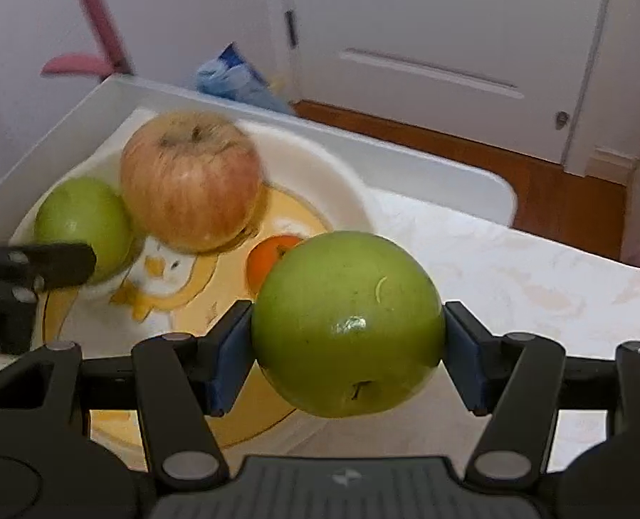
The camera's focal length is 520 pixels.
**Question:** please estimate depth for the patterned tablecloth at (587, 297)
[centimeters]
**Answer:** Roughly 24.4cm from the viewpoint.

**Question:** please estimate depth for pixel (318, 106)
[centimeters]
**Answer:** Roughly 149.1cm from the viewpoint.

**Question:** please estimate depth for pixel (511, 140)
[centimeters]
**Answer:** Roughly 129.1cm from the viewpoint.

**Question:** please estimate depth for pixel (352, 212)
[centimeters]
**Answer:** Roughly 26.0cm from the viewpoint.

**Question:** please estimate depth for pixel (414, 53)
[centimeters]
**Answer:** Roughly 121.1cm from the viewpoint.

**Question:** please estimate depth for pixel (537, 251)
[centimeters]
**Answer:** Roughly 26.2cm from the viewpoint.

